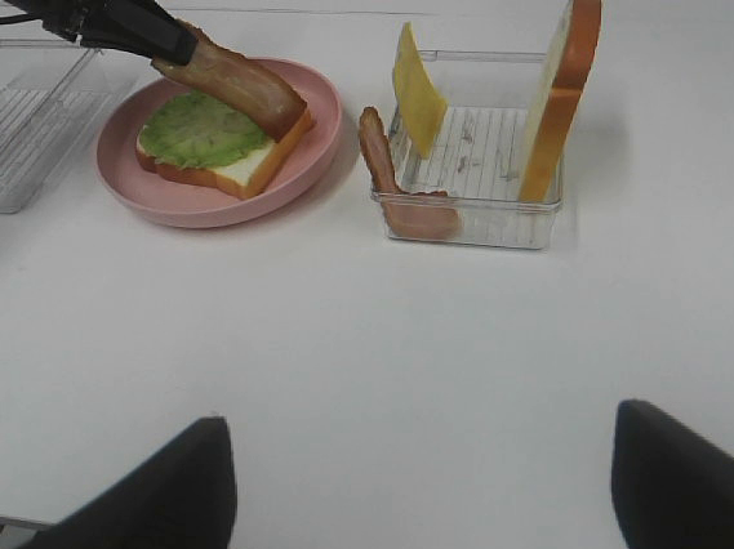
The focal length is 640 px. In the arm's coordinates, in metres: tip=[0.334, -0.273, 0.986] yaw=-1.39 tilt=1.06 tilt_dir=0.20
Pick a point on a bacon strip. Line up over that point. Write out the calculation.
Bacon strip: pixel (219, 71)
Going straight down, the gripper lands: below the image
Offset right in the image ≈ -0.144 m
Offset up in the image ≈ 0.389 m
Image right, in the arm's axes = (cos(yaw), sin(yaw)) = (cos(-1.39), sin(-1.39)) = (0.180, -0.984)
Image up, in the arm's axes = (-sin(yaw), cos(yaw)) = (0.984, 0.180)
Move = offset right · image right + offset up · image up = -0.144 · (0.180, -0.984) + 0.389 · (0.984, 0.180) = (0.357, 0.212) m
New position = tip + move = (0.334, -0.273) + (0.357, 0.212) = (0.691, -0.061) m
Distance to move = √(0.357² + 0.212²) = 0.415 m
Lined up before the move (within 0.02 m)? 0.415 ≥ 0.02, so no
